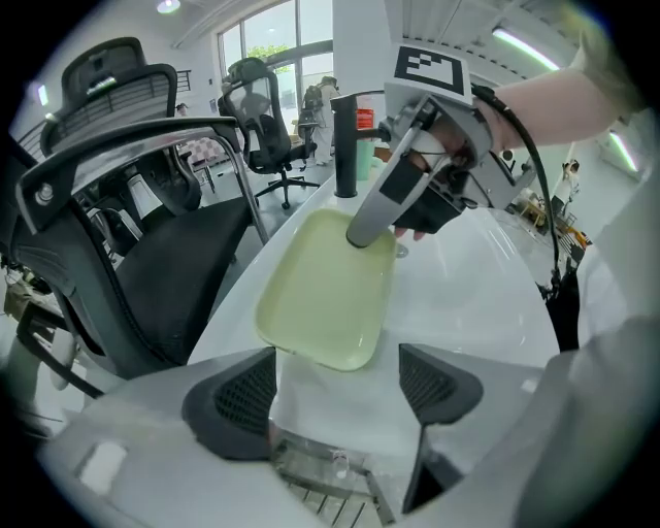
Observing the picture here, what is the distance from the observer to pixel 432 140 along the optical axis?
3.05 inches

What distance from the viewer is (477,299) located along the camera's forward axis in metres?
0.13

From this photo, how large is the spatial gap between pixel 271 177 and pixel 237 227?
1.74 metres

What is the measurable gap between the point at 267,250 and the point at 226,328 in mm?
96

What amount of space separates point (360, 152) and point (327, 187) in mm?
120

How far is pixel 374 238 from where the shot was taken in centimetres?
11.8

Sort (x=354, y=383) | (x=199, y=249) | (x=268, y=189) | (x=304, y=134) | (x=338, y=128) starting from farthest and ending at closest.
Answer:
(x=268, y=189)
(x=304, y=134)
(x=199, y=249)
(x=338, y=128)
(x=354, y=383)

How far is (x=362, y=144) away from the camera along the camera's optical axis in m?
0.29

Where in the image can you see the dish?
[325, 294]

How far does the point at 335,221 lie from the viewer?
135 millimetres

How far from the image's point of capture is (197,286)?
0.580ft

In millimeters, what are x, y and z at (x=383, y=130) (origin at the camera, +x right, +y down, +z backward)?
(49, -140, -122)

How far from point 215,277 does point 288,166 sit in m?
1.37

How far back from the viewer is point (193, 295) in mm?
166

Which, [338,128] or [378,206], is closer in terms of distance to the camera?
[378,206]

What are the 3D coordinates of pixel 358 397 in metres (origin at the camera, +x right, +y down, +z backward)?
(0.016, 0.087, -0.086)

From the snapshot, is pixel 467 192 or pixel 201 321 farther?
pixel 201 321

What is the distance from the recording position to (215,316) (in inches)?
4.58
